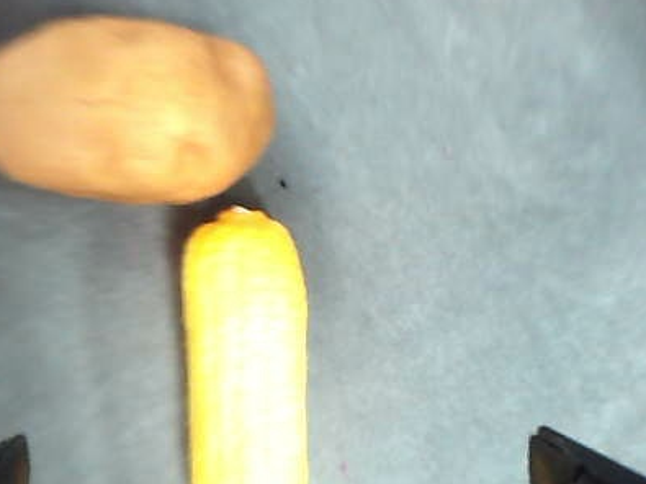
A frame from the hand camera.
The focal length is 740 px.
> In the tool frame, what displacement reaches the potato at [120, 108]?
left: 0.048 m, then up: 0.049 m, then forward: 0.111 m
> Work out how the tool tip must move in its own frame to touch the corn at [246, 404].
left: 0.012 m, then down: 0.042 m, then forward: 0.098 m
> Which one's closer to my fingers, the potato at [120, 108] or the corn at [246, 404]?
corn
